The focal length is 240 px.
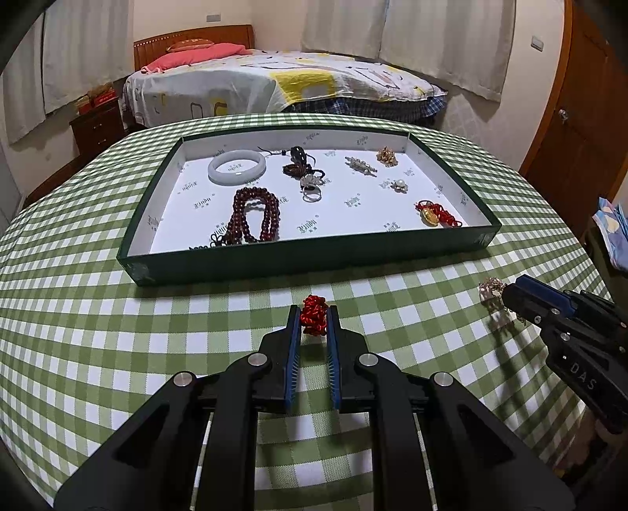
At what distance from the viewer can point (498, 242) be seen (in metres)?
0.227

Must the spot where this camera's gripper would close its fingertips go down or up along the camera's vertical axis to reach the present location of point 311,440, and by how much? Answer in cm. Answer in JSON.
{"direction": "down", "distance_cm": 6.7}

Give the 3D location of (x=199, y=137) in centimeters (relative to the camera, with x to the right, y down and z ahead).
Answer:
(-15.1, -15.3, 26.6)

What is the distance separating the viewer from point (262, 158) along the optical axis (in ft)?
0.877

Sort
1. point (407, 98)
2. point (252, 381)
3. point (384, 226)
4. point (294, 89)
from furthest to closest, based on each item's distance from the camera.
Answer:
point (407, 98) → point (294, 89) → point (384, 226) → point (252, 381)

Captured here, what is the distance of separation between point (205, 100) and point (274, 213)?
28.55 inches

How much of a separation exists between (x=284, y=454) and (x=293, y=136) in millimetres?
332

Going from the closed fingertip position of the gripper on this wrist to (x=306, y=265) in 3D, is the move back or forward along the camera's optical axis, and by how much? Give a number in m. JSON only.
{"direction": "forward", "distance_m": 0.041}

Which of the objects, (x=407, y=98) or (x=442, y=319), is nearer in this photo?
(x=442, y=319)

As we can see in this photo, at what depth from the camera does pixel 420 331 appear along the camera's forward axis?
153mm

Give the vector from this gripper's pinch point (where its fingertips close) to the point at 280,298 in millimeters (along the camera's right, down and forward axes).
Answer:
(-23, -5, 32)

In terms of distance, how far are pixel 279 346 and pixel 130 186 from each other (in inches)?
11.85

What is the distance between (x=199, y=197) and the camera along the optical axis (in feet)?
0.748

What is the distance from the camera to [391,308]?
16.4cm

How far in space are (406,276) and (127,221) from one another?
0.279 meters

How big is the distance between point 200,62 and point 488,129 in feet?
7.099

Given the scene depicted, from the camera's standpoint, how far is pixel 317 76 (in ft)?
1.754

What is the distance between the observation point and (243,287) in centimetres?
16.6

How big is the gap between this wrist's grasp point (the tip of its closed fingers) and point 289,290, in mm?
42

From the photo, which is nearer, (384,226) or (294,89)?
(384,226)

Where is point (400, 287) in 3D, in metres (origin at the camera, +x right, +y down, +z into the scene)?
(0.066, 0.026, 0.176)

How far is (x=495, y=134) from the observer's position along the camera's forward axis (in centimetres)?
116.3

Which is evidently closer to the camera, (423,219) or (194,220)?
(194,220)

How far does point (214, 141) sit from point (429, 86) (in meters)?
1.515

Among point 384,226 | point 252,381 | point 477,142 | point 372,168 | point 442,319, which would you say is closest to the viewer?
point 252,381

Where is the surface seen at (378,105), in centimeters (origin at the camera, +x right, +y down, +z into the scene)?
(25.1, -58.6, 80.1)

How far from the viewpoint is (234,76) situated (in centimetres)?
51.2
